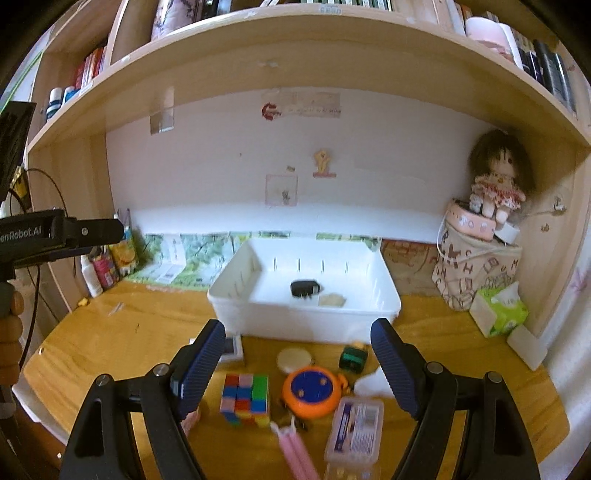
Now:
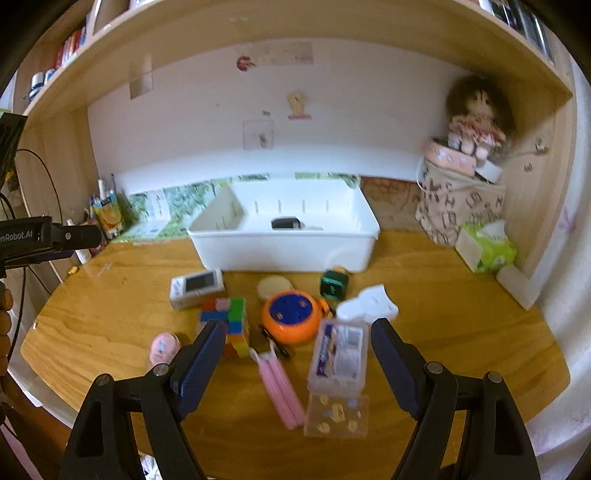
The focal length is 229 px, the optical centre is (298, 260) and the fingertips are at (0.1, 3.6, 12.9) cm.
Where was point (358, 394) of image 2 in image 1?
[371, 467]
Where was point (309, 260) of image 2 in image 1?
[329, 333]
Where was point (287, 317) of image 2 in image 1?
[308, 394]
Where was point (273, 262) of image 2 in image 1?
[293, 332]
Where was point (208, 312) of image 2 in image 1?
[230, 387]
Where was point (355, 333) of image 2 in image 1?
[372, 411]
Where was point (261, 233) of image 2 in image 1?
[285, 308]
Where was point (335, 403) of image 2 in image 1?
[350, 474]
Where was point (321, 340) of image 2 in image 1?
[339, 418]
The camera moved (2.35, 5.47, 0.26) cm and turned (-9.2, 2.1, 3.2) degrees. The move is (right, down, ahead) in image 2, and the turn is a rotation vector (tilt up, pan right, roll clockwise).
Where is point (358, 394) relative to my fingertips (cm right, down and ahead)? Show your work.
In image 1: (371, 467)
Lens distortion: too large to triangulate
Estimated depth ≈ 18.8 cm
Right of the camera ≈ 5.8 cm
Down from the camera ≈ 12.9 cm
From the fingertips = (right, down, depth) - fingertips = (5.8, 12.9, 18.8) - (0.1, 3.6, 12.9) = (5.7, 9.3, 5.9) cm
Between the fingers? no
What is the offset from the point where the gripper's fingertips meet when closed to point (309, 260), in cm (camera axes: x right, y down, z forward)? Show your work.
In image 1: (329, 333)
Lens distortion: too large to triangulate
Estimated depth ≈ 35.5 cm
Right of the camera = (x - centre x) · depth / focal length = (309 - 298) · 35.5 / 229 = 1.7 cm
Down from the camera = (y - centre y) · depth / focal length = (260 - 260) · 35.5 / 229 = 0.0 cm
From the fingertips = (right, down, depth) - fingertips = (1.7, 0.0, 35.5) - (0.1, 3.6, 12.9) = (1.6, -3.6, 22.6) cm
Between the fingers? no
